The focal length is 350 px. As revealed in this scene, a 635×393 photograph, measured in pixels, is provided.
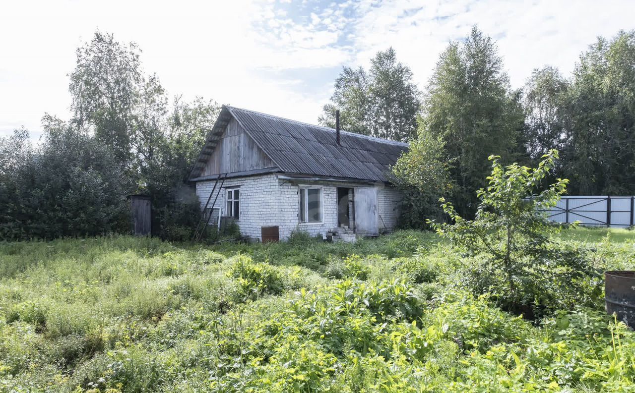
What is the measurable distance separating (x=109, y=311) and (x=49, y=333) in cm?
76

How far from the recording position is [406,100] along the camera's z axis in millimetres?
33062

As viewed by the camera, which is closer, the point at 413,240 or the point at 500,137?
the point at 413,240

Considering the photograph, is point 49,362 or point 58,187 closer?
point 49,362

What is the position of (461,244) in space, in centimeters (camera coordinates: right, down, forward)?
(227, 75, 559)

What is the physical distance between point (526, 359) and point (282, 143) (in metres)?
12.5

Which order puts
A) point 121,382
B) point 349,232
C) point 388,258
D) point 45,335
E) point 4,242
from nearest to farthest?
point 121,382 < point 45,335 < point 388,258 < point 4,242 < point 349,232

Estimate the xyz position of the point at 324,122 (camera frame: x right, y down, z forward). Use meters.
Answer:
(0.73, -7.49, 35.84)

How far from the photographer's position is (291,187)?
13.4 m

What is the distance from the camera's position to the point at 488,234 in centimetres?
545

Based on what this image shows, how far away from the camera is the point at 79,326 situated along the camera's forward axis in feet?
14.9

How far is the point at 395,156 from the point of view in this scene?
21172 millimetres

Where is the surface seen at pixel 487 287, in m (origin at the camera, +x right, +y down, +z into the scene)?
(2.54, 1.36, 5.29)

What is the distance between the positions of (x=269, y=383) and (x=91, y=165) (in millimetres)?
14356

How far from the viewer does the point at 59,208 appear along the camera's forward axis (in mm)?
12523

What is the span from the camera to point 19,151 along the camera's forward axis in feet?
42.6

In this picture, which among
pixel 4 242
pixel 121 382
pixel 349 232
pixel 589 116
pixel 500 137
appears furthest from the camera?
pixel 589 116

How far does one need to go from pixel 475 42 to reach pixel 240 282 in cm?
2112

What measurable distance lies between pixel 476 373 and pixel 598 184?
29.0 m

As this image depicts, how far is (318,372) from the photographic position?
306 centimetres

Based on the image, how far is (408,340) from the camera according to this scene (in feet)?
12.1

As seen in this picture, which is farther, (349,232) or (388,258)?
(349,232)

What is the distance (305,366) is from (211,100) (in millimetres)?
21581
